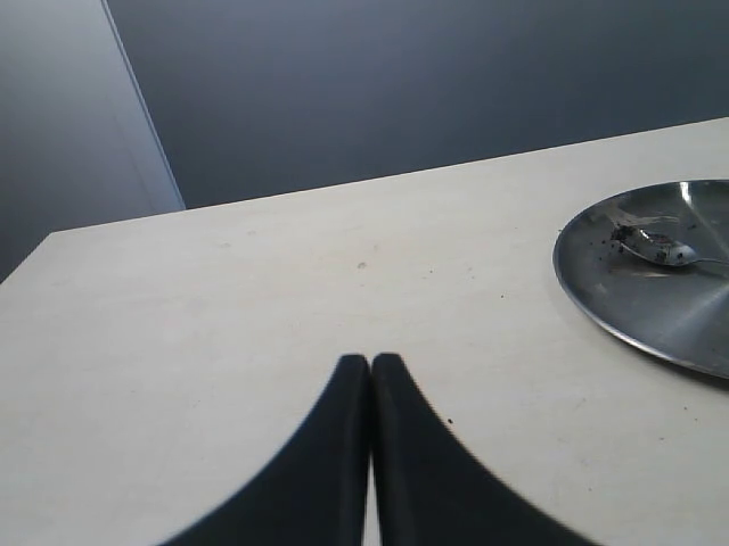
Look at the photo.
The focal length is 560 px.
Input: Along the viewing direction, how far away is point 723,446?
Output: approx. 30.9 centimetres
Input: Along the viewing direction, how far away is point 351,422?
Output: approx. 9.1 centimetres
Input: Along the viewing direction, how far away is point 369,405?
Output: approx. 9.3 centimetres
